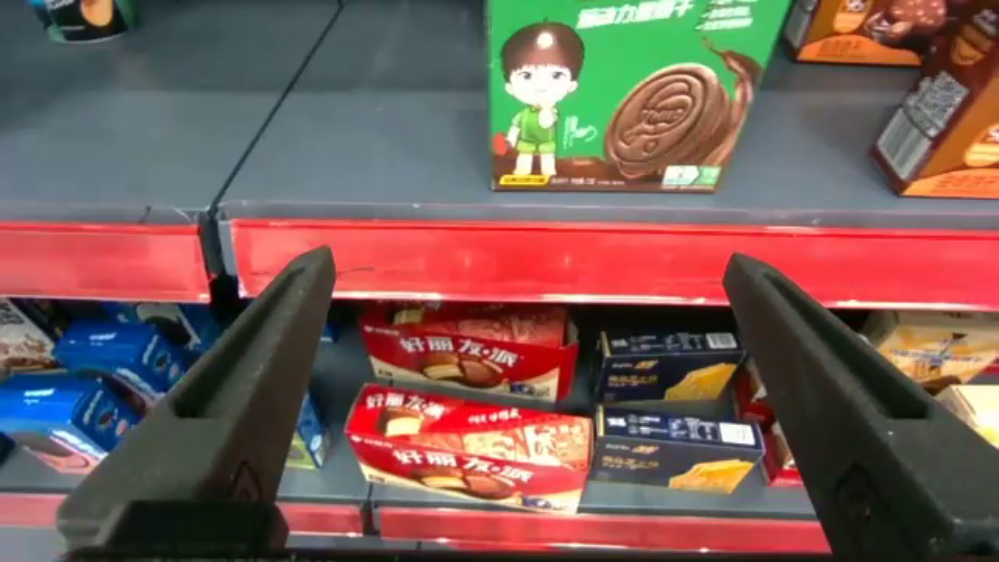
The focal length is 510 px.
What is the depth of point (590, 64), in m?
0.204
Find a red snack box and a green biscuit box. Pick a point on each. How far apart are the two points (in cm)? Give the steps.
Red snack box: pixel (448, 445), depth: about 47.8 cm
Green biscuit box: pixel (626, 77), depth: about 20.7 cm
Difference across the image: about 25.9 cm
Depth difference = 47.8 - 20.7 = 27.1 cm
Distance = sqrt(difference across the image^2 + depth difference^2) = sqrt(25.9^2 + 27.1^2) = 37.5 cm
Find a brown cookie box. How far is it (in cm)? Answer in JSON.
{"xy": [934, 150], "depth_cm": 22.0}
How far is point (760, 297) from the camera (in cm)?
10.5
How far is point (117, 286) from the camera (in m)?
0.281
